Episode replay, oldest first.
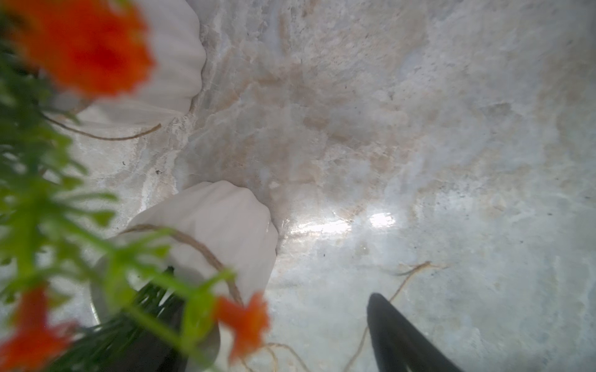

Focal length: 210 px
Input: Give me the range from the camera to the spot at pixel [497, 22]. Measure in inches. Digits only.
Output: 4.9
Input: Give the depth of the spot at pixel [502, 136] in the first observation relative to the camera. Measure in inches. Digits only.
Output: 5.5
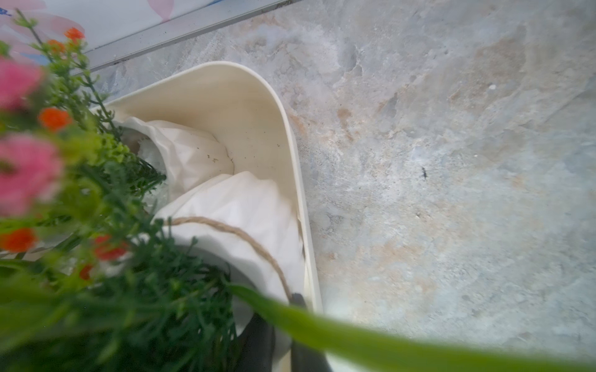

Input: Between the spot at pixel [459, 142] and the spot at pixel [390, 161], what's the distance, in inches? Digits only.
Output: 1.9
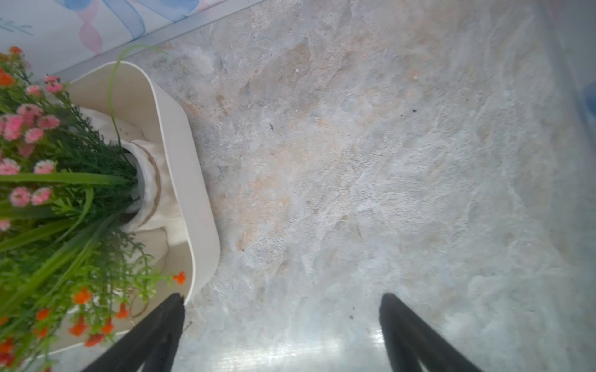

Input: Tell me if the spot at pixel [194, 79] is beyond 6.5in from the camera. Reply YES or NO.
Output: YES
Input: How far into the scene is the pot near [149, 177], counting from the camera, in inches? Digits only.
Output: 7.7
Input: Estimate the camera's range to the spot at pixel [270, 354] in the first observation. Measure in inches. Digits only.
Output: 8.8
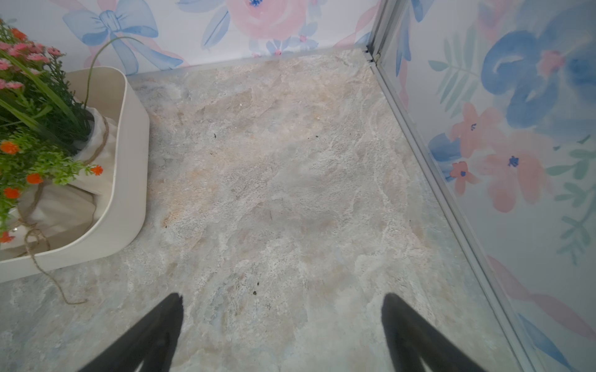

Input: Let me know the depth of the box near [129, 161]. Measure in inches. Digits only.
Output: 10.9
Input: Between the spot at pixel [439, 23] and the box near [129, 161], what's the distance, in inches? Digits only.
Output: 20.3
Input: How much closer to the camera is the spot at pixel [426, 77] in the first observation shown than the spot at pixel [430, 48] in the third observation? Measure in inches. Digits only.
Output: 4.2
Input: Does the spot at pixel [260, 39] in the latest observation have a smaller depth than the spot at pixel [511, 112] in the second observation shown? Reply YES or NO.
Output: NO
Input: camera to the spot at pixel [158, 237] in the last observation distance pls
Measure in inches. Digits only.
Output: 11.6
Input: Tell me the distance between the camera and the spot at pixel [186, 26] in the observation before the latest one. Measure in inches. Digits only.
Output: 11.7
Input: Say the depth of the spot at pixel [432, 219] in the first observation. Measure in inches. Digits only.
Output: 6.3
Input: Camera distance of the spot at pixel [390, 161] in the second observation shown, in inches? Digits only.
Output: 6.6
